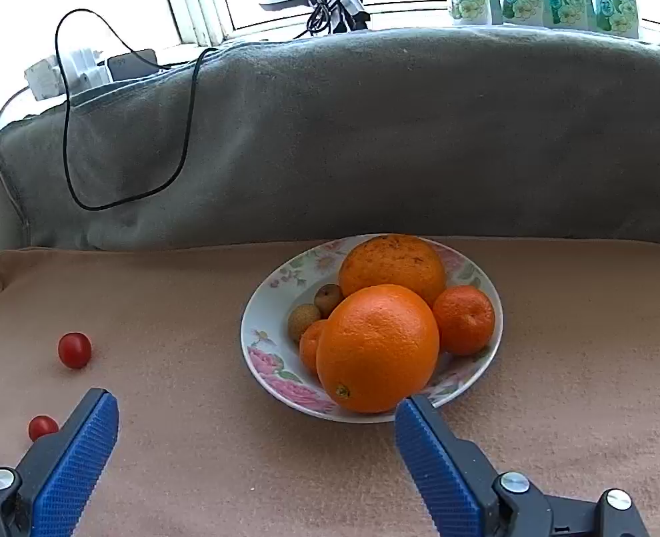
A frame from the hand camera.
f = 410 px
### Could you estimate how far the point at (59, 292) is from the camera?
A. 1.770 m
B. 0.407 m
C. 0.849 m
B. 0.407 m

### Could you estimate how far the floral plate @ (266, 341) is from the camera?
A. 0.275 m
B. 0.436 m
A. 0.275 m

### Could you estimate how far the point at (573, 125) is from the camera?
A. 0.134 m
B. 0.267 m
B. 0.267 m

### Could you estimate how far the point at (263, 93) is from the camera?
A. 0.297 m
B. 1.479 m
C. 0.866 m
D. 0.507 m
A. 0.297 m

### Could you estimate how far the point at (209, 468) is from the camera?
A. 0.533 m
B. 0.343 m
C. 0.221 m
C. 0.221 m

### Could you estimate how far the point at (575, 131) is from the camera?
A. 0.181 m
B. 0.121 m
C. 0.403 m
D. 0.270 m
D. 0.270 m

